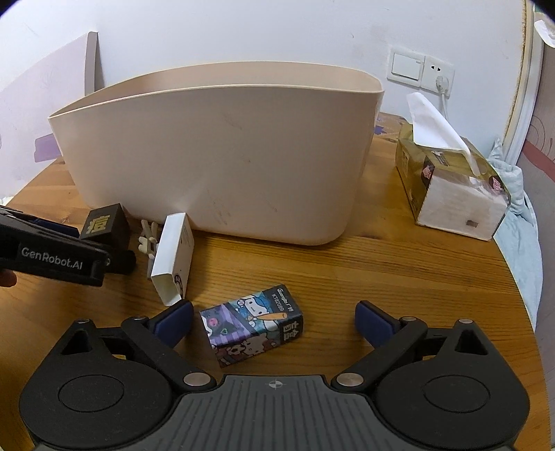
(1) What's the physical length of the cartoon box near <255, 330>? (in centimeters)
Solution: 4.9
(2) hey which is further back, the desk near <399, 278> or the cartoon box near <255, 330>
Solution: desk
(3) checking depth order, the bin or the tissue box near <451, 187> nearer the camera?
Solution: bin
